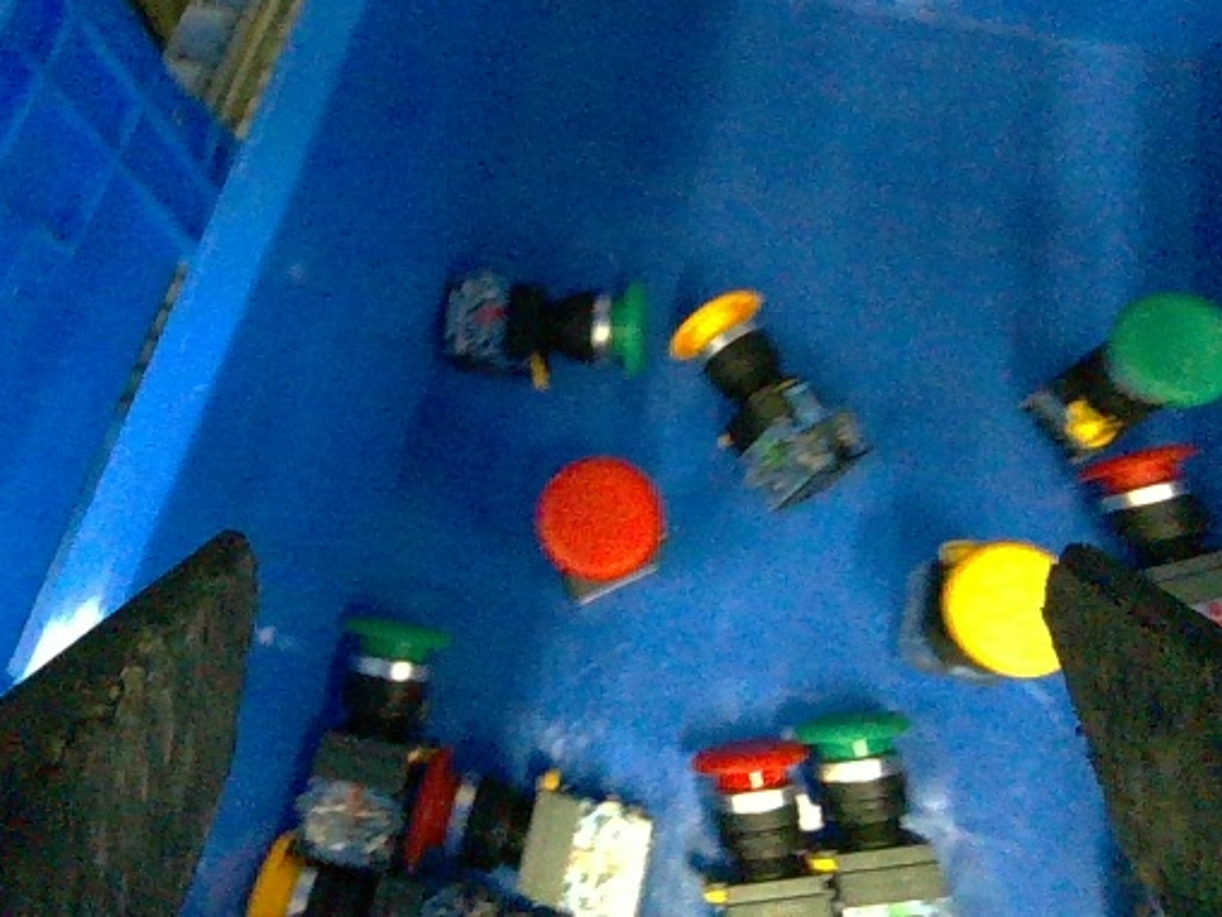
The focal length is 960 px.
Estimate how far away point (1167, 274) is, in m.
0.394
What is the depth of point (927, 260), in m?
0.404
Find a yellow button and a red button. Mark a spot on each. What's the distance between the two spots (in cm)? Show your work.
Yellow button: pixel (997, 606), depth ≈ 28.6 cm
Red button: pixel (601, 517), depth ≈ 29.4 cm
Difference across the image ≈ 12.1 cm
Depth difference = 29.4 − 28.6 = 0.8 cm
Distance = √(difference across the image² + depth difference²) = √(12.1² + 0.8²) = 12.1 cm
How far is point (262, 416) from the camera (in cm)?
24.0
